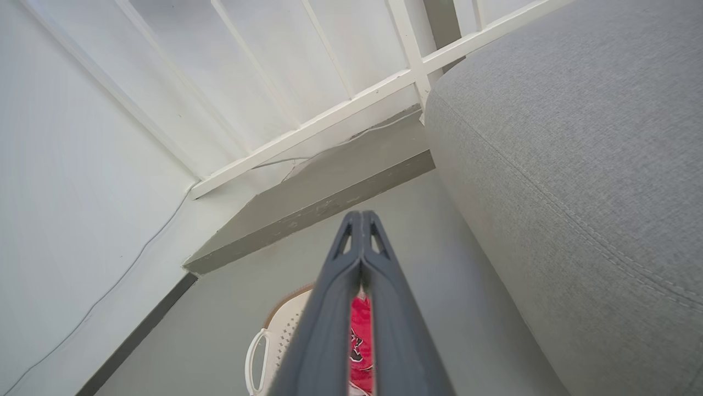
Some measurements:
Input: Do you think the spot at (430,169) or the spot at (549,125) is closer to the camera?
Output: the spot at (549,125)
Input: Of the spot at (565,73) and the spot at (205,150), which one is farther from the camera?
Output: the spot at (205,150)
Input: How far from the camera would you say the spot at (125,340) is?
Output: 0.854 meters
Input: Now determine: the spot at (63,260) or the spot at (151,345), which is farther from the camera?
Output: the spot at (151,345)
